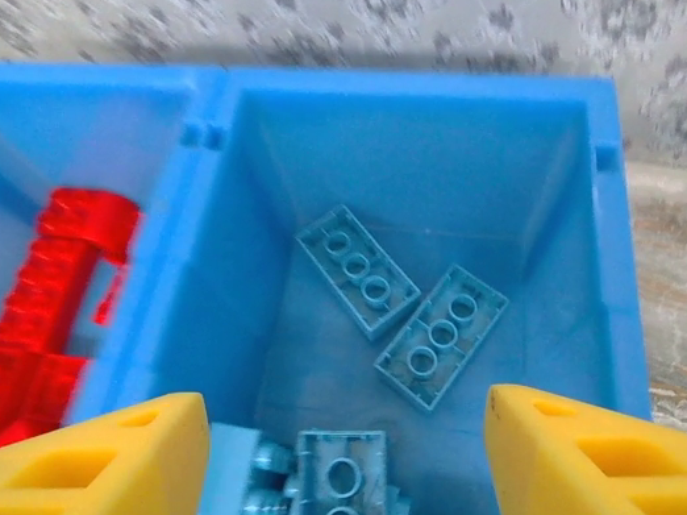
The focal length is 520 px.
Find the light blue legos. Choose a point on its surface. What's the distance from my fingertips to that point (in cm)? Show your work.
Where the fingertips would meet: at (345, 412), depth ~ 9.3 cm
Light blue legos: at (398, 303), depth ~ 26.0 cm
Ahead = object depth - fingertip depth = 26.0 - 9.3 = 16.7 cm
Right of the fingertips ~ 2.8 cm
Down from the fingertips ~ 0.8 cm
Straight-line distance = sqrt(ahead**2 + right**2 + down**2) = sqrt(16.7**2 + 2.8**2 + 0.8**2) = 17.0 cm
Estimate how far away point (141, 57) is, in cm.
36.1
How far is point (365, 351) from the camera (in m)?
0.26
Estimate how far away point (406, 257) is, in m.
0.28
